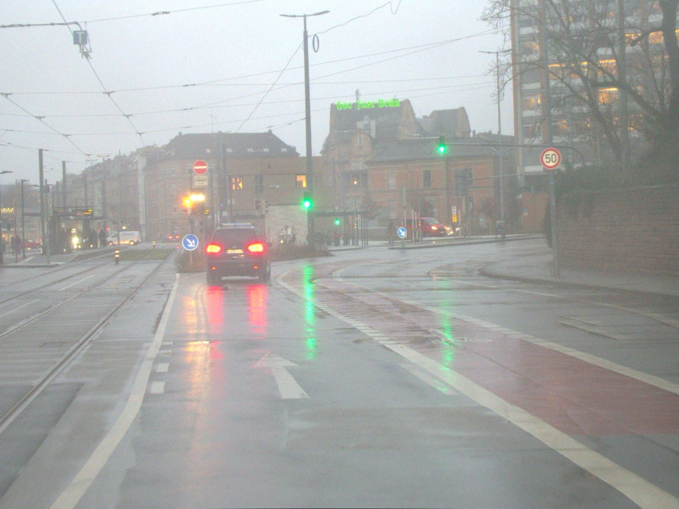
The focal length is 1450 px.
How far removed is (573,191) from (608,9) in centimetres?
1096

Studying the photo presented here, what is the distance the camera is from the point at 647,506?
805 centimetres

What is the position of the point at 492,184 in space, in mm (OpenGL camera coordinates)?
(4314, 1958, -41150)

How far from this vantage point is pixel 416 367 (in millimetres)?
15667

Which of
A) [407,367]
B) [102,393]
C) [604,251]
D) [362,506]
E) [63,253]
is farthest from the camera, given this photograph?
[604,251]

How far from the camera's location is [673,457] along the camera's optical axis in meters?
9.85

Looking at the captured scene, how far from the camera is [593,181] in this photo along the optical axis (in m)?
49.8

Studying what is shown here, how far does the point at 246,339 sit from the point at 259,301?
1533 mm

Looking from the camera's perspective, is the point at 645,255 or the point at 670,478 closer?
the point at 670,478

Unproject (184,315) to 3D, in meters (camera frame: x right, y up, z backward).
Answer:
(-5.86, -2.30, -55.04)

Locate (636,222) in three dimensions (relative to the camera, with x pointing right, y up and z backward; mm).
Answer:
(8532, 898, -41862)

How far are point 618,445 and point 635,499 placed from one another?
2128 mm

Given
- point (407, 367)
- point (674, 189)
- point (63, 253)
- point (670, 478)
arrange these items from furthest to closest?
point (674, 189), point (63, 253), point (407, 367), point (670, 478)

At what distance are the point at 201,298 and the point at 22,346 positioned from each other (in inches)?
1421

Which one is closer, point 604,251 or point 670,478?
point 670,478

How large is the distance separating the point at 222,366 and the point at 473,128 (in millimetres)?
21883

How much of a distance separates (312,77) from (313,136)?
7.85 ft

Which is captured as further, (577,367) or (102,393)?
(577,367)

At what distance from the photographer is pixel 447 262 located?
1634 inches

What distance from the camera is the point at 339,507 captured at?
311 inches

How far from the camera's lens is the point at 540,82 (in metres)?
40.8

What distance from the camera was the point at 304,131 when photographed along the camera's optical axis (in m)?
55.1

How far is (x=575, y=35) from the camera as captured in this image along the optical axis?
151ft
